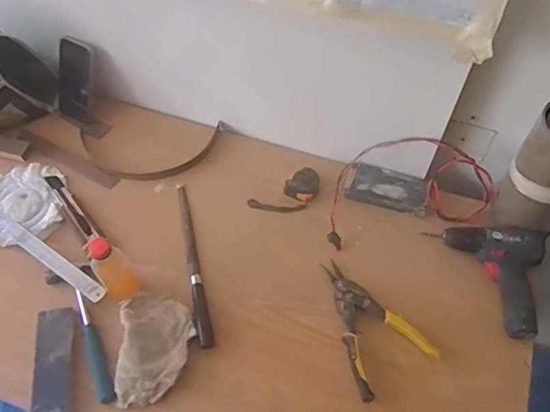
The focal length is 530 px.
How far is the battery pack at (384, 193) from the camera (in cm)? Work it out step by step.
Edge pixels: (342, 187), (426, 208)
Real size ≈ 16.2 cm
Size in the image = sqrt((426 - 342)^2 + (208 - 187)^2) = 87 px
Distance = focal length * real size / size in the image = 530 * 16.2 / 87 = 98.7 cm
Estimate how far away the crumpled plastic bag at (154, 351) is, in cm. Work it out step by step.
Edge pixels: (152, 295), (143, 406)
Real size ≈ 17.8 cm
Size in the image = sqrt((152 - 143)^2 + (406 - 295)^2) = 111 px
Distance = focal length * real size / size in the image = 530 * 17.8 / 111 = 85.0 cm
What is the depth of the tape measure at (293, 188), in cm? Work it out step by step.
Edge pixels: (252, 208), (315, 171)
Real size ≈ 13.7 cm
Size in the image = sqrt((315 - 252)^2 + (208 - 171)^2) = 73 px
Distance = focal length * real size / size in the image = 530 * 13.7 / 73 = 99.5 cm
